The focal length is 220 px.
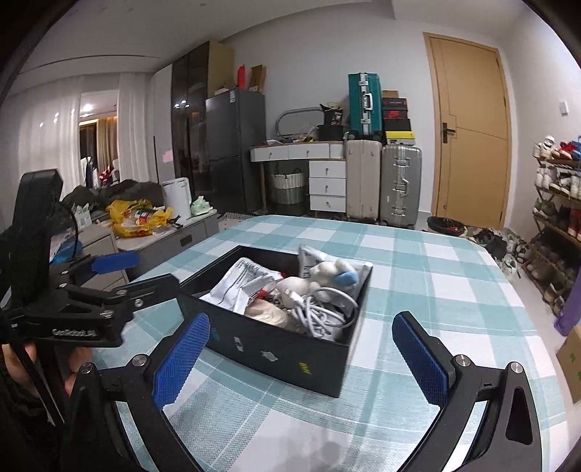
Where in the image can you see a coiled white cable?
(322, 309)

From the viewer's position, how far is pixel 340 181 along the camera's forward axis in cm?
189.5

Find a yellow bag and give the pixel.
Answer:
[142, 214]

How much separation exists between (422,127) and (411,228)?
107.1cm

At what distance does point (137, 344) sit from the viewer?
206mm

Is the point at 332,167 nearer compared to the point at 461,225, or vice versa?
the point at 461,225

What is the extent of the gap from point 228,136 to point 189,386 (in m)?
2.45

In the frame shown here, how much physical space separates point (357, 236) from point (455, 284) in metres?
0.26

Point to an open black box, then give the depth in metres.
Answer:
(275,348), 0.163 metres

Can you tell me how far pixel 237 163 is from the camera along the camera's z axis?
217.6 cm

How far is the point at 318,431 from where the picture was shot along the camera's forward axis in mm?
135

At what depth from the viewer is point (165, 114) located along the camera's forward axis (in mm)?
2296

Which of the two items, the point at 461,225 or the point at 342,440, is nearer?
the point at 342,440

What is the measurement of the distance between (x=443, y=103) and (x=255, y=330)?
8.288ft

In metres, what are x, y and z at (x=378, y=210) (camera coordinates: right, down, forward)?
(0.687, -0.364, 1.872)

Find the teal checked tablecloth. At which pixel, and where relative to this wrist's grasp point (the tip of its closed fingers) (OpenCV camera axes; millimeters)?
(417, 261), offset (223, -16, 260)

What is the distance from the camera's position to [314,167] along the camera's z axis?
6.358 ft

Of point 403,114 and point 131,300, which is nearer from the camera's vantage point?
point 131,300

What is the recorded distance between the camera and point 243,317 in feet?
0.53

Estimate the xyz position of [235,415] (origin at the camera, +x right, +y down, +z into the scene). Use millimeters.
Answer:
(-57, 140, 147)

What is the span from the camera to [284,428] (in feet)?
0.45
